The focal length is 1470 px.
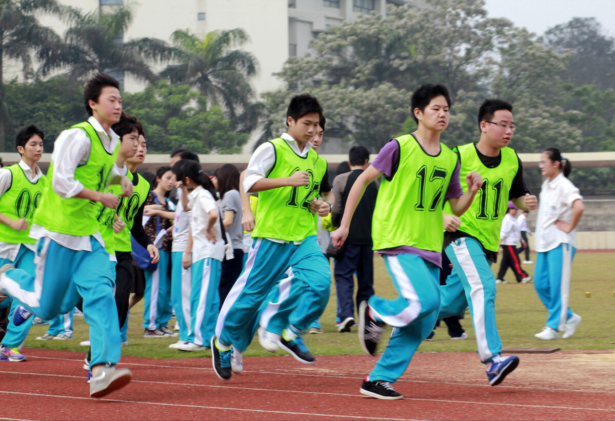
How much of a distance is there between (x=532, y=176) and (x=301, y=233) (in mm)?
69344

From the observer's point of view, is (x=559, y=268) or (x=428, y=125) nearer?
(x=428, y=125)

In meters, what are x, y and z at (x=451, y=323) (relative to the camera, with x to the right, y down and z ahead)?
(1.66, 1.30, 16.97)

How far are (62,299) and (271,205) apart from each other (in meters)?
2.10

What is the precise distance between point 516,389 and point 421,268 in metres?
1.31

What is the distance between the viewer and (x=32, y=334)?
18.8 metres

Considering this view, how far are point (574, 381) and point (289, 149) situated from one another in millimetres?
2858

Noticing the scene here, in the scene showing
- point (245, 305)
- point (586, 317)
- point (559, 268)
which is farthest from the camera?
point (586, 317)

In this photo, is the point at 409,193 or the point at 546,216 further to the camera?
the point at 546,216

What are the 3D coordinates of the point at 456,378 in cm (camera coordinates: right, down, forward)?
(116, 130, 1143)

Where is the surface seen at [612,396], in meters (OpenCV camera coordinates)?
(2.01, 1.23, 9.70)

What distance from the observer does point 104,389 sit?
916cm

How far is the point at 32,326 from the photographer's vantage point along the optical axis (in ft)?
67.5

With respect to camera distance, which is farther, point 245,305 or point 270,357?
point 270,357

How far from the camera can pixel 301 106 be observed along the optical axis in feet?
38.7

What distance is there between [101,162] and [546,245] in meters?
8.49

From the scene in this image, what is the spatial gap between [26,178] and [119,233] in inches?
44.2

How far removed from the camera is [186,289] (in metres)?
16.0

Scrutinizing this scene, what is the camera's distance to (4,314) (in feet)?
50.6

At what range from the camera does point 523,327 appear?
734 inches

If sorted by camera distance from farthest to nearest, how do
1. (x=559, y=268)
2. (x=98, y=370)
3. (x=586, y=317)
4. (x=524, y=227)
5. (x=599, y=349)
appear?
(x=524, y=227), (x=586, y=317), (x=559, y=268), (x=599, y=349), (x=98, y=370)

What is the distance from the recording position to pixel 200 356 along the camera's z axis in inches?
571

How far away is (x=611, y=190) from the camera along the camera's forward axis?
77750mm
